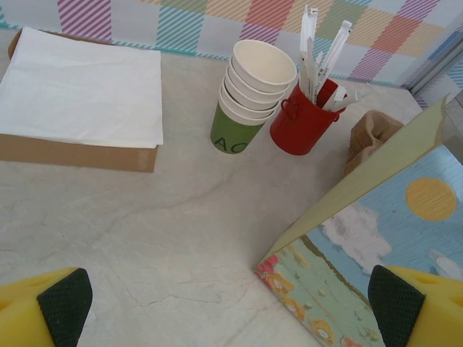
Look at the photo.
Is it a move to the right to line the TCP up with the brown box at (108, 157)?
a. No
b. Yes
a.
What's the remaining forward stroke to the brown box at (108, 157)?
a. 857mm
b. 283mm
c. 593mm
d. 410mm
b.
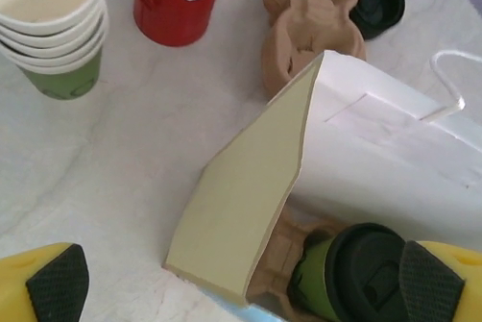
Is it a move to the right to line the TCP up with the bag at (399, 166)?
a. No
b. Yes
b.
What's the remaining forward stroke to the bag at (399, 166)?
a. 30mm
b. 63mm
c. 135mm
c.
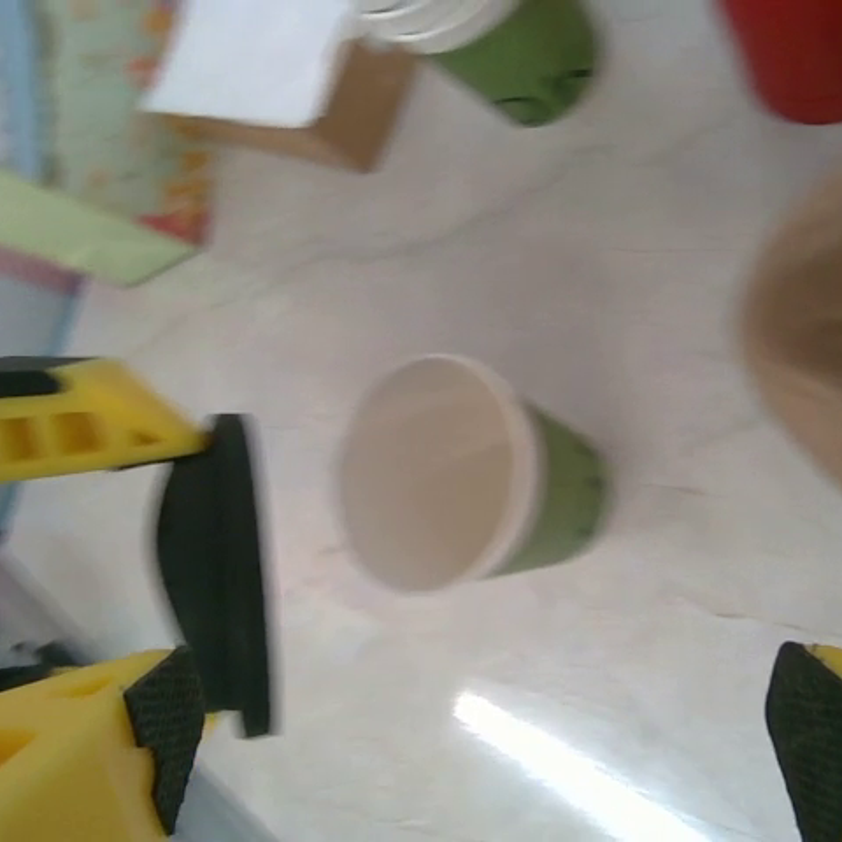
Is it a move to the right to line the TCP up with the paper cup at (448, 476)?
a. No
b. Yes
a.
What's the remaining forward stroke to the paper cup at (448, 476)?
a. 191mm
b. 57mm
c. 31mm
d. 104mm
a.
